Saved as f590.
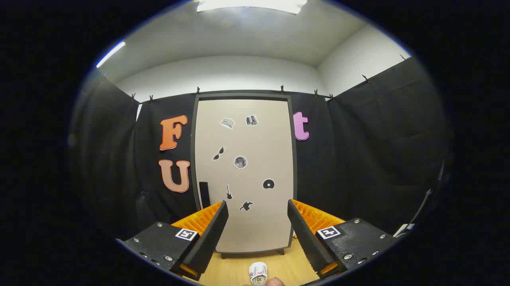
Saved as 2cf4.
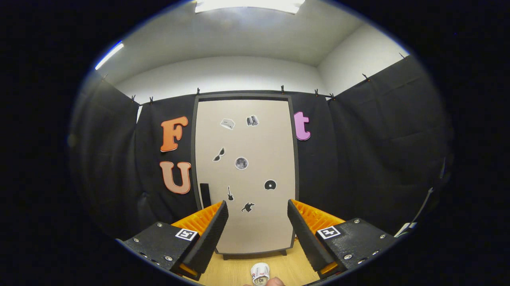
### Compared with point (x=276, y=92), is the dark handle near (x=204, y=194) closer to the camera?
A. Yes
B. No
A

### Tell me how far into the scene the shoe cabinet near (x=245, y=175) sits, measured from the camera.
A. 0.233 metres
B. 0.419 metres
B

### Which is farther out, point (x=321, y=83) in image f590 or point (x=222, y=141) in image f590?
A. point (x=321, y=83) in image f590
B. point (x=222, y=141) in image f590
A

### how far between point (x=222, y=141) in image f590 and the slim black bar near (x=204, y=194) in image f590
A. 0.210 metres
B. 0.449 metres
A

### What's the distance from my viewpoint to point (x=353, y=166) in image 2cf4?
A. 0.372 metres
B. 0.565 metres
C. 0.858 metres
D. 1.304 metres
C

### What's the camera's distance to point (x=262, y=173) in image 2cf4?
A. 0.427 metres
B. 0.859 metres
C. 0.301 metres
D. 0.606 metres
A

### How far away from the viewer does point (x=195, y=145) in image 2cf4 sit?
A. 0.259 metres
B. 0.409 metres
B

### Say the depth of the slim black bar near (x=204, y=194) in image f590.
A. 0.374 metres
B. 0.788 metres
A

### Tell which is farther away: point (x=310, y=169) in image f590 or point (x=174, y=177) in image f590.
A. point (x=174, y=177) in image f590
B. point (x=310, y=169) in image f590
B

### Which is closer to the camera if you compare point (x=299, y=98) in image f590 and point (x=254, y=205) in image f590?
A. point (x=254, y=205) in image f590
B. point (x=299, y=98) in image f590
A

